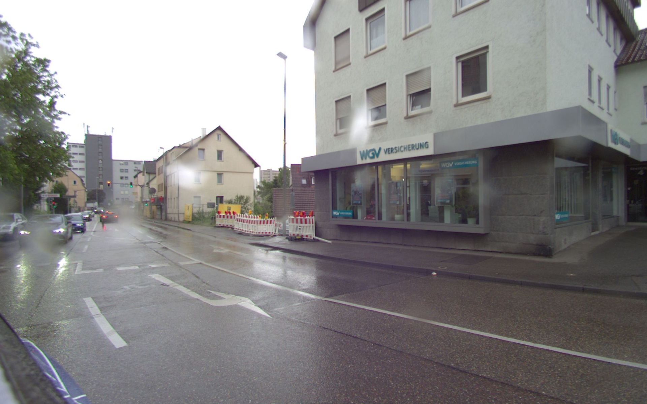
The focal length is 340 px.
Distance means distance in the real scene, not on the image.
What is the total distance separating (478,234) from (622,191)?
9.17 m

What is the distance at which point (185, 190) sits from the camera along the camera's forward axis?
40469 millimetres

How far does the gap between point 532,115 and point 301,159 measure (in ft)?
31.7

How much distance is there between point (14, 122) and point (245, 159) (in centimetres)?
2382

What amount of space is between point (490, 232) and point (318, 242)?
724 centimetres

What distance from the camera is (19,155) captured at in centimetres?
2461

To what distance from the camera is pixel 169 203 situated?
4542 centimetres

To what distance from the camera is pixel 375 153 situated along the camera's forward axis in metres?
12.2

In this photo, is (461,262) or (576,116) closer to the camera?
(576,116)

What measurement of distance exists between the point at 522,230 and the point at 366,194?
19.8ft

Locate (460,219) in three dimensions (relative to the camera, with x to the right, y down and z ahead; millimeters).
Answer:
(4570, 591, 10843)

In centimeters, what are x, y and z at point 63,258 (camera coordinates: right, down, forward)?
(-877, 192, 1157)

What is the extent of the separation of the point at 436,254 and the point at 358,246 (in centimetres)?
320

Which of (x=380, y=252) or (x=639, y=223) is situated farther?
(x=639, y=223)

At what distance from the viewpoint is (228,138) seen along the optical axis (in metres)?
43.1

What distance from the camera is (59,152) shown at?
1037 inches

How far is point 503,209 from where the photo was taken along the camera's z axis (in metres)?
9.43

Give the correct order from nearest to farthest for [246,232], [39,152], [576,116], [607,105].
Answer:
[576,116]
[607,105]
[246,232]
[39,152]

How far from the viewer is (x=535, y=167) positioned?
8790 mm

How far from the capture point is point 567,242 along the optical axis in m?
9.22

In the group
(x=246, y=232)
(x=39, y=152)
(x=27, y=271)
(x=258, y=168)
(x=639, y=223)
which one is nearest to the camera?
(x=27, y=271)

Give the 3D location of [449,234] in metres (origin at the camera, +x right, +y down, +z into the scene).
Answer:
(4.17, 1.06, 10.69)

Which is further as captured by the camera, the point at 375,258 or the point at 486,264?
the point at 375,258
